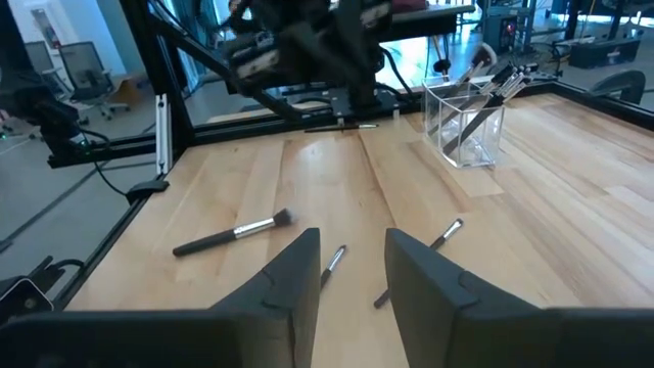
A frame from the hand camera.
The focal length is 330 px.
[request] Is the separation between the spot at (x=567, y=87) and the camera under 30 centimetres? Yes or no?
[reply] No.
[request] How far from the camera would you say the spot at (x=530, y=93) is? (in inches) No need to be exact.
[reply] 25
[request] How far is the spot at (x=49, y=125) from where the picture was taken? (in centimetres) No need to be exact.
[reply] 62
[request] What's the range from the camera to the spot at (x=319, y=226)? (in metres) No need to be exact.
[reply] 0.37
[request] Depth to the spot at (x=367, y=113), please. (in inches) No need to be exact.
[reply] 25
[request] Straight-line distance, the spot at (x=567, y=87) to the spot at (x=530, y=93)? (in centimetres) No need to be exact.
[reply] 6
